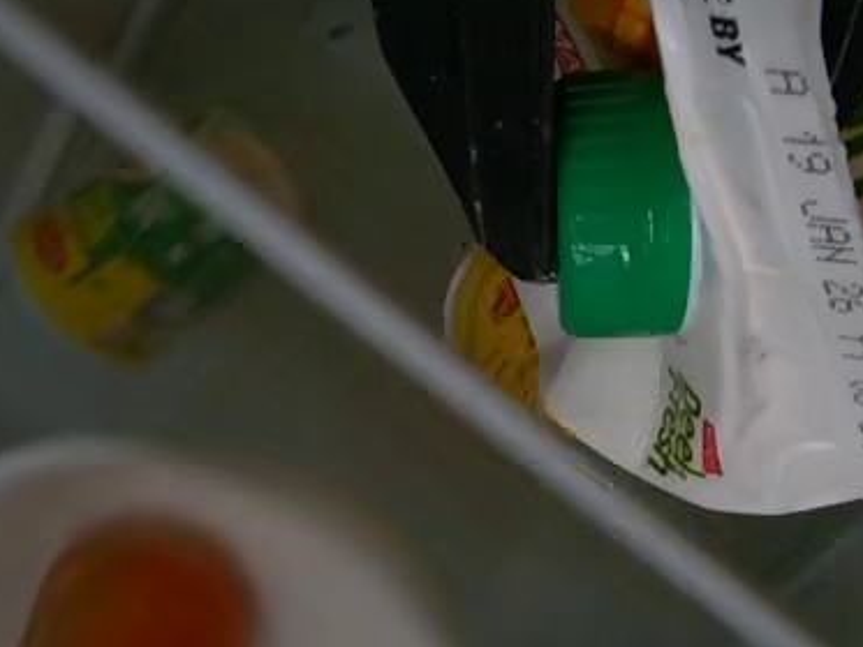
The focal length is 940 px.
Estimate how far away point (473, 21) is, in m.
0.074
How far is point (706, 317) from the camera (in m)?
0.087
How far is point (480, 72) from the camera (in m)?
0.077
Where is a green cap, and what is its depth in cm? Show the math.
Pixel: (621, 241)
Edge pixels: (625, 74), (630, 335)
Size in the image = √((630 - 625)² + (335 - 74)²) = 261 px
True size ≈ 2.4 cm
Depth = focal length × true size / size in the image = 940 × 2.4 / 261 = 8.6 cm
